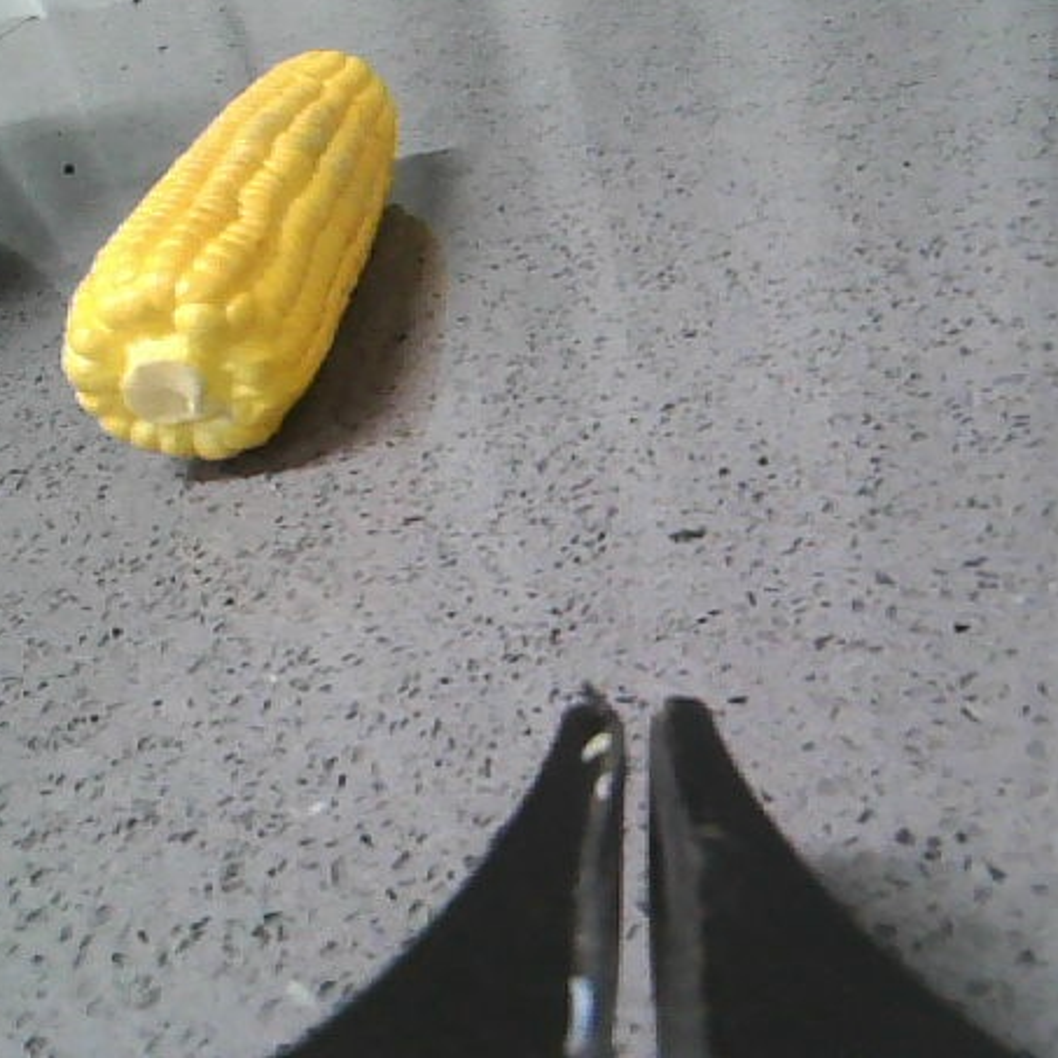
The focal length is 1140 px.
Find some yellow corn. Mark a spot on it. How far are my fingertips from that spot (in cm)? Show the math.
Where the fingertips would meet: at (635, 783), depth ≈ 11.7 cm
Yellow corn: at (206, 311), depth ≈ 21.7 cm
Ahead = object depth - fingertip depth = 21.7 - 11.7 = 10.0 cm
Right of the fingertips ≈ -8.0 cm
Down from the fingertips ≈ -6.2 cm
Distance = √(ahead² + right² + down²) = √(10.0² + (-8.0)² + (-6.2)²) = 14.2 cm
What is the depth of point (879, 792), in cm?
15.2
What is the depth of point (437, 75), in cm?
42.9
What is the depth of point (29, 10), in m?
0.66
